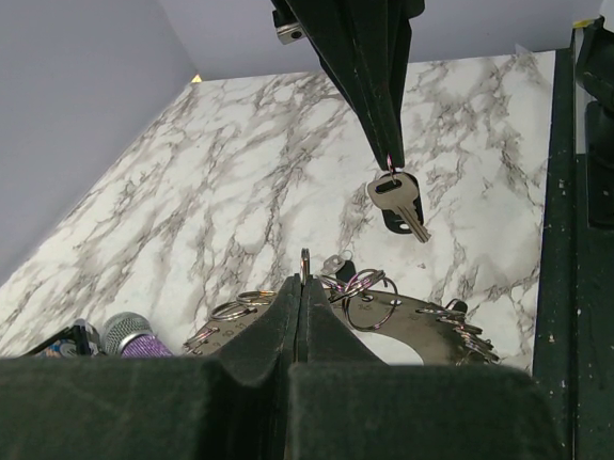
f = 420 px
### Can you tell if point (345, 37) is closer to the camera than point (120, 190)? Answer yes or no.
yes

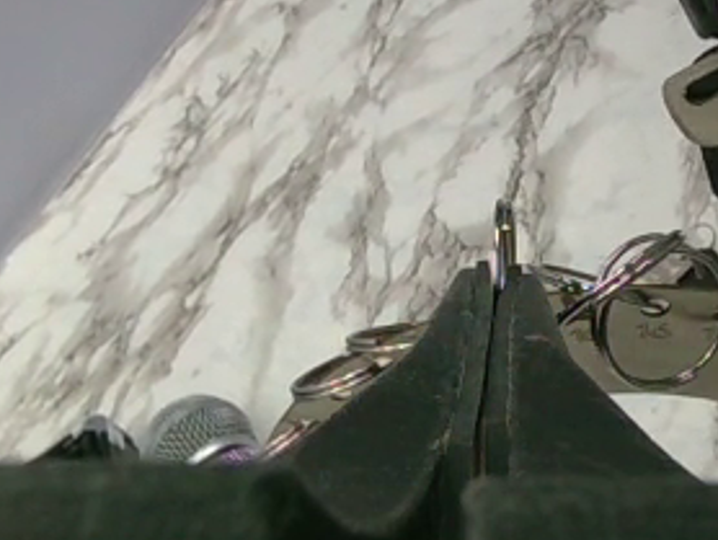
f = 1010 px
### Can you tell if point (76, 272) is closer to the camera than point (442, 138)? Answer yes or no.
no

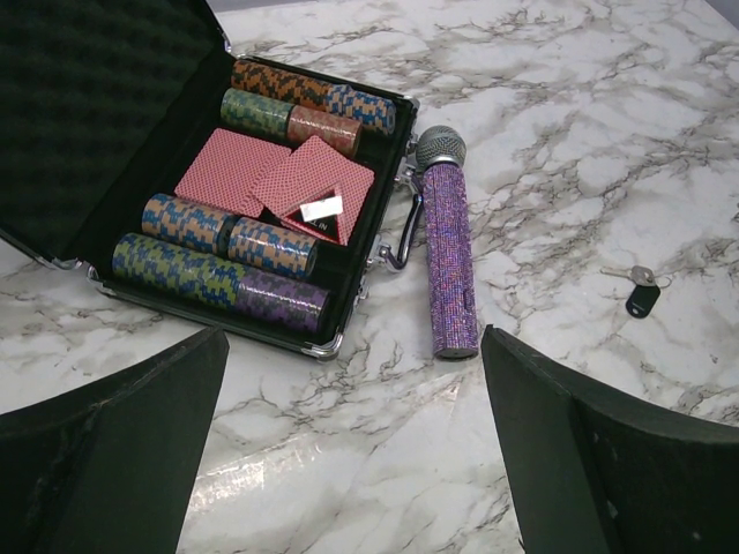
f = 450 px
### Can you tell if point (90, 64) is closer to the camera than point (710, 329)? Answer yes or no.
yes

